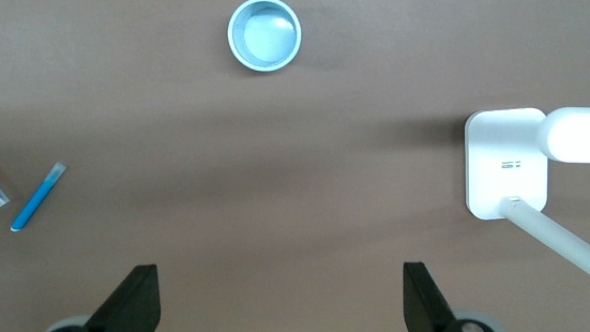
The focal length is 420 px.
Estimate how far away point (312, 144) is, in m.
0.629
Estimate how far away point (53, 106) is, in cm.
62.2
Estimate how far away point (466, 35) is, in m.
0.601
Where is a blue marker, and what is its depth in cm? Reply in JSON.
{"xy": [60, 168], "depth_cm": 63.2}
